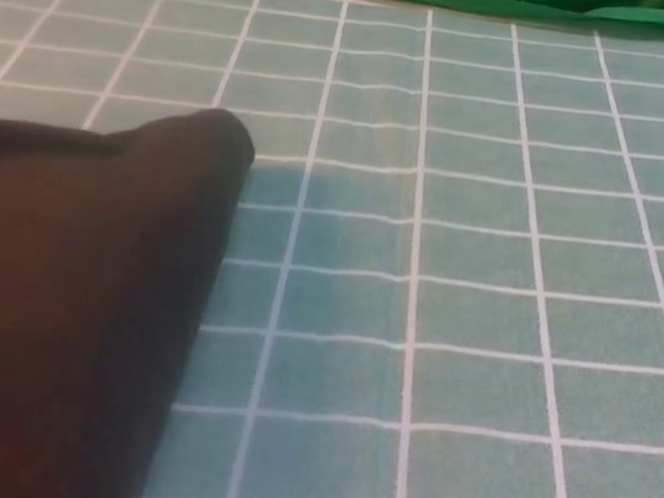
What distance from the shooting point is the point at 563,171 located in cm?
49.2

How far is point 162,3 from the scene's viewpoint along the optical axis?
0.613m

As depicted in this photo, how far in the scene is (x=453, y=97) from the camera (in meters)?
0.545

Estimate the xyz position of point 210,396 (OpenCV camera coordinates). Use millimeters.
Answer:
(-38, 46, 360)

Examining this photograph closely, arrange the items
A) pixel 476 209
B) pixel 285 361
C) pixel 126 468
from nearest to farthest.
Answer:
pixel 126 468, pixel 285 361, pixel 476 209

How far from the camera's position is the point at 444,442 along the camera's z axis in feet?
1.135

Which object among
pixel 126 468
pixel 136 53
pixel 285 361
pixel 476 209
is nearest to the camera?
pixel 126 468

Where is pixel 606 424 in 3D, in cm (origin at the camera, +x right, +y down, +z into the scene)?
(9.0, 5.8, 35.6)

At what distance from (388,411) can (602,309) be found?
0.099m

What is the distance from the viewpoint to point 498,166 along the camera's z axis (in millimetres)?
492

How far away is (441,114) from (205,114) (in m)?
0.117

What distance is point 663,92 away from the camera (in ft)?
1.860

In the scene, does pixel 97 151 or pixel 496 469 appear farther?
pixel 97 151

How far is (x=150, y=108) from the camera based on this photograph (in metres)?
0.515

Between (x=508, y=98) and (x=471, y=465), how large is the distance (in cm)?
25.9

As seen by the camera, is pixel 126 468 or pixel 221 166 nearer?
pixel 126 468

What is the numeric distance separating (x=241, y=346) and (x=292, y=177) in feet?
0.359

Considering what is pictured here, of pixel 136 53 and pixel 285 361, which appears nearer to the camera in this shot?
pixel 285 361

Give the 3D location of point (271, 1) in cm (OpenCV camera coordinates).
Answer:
(-3.3, -13.7, 62.5)

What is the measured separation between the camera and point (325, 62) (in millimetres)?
566

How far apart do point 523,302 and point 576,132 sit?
149 mm

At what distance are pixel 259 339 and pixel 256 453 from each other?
0.052 m

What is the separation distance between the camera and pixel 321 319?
392mm
